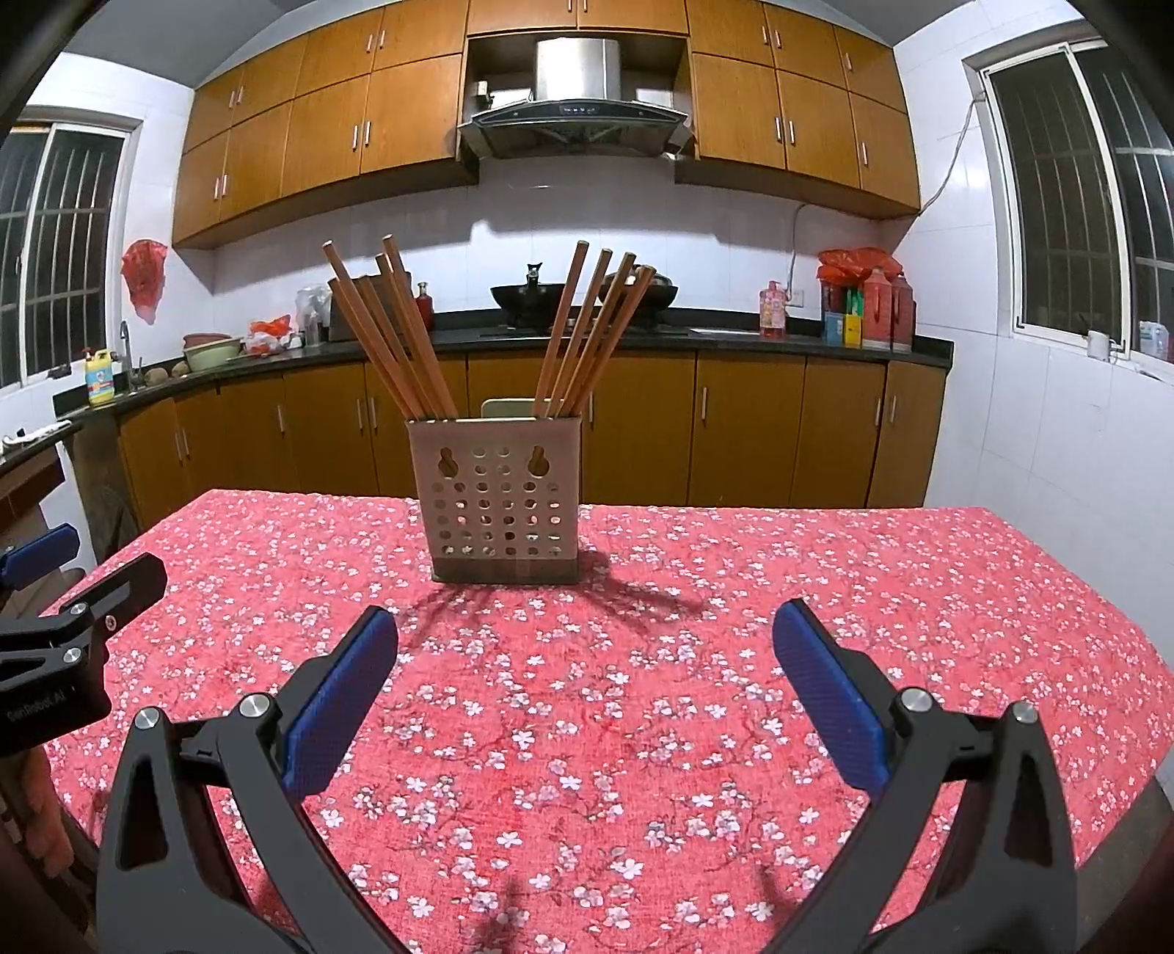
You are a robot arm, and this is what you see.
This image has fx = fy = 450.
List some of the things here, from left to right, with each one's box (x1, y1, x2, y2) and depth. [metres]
wooden cabinet: [220, 375, 299, 492]; 1.493 m
wooden cabinet: [284, 363, 378, 496]; 1.472 m
beige perforated utensil holder: [407, 418, 581, 583]; 0.347 m
stainless steel range hood: [460, 37, 692, 159]; 1.223 m
wooden cabinet: [581, 354, 696, 506]; 1.518 m
wooden cabinet: [688, 355, 805, 508]; 1.529 m
wooden cabinet: [790, 358, 886, 508]; 1.494 m
wooden cabinet: [867, 361, 946, 508]; 1.484 m

